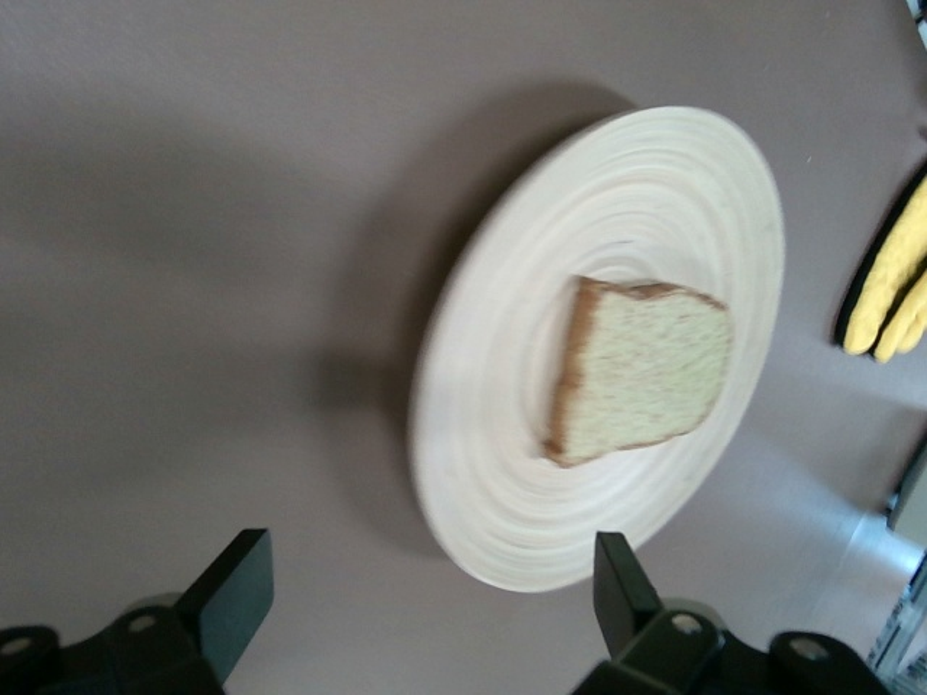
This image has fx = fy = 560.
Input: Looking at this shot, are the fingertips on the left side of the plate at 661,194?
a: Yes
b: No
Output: a
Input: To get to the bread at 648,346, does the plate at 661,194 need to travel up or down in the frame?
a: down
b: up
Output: a
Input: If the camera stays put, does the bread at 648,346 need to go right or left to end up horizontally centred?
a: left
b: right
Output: a
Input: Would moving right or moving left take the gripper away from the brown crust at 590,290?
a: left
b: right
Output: a
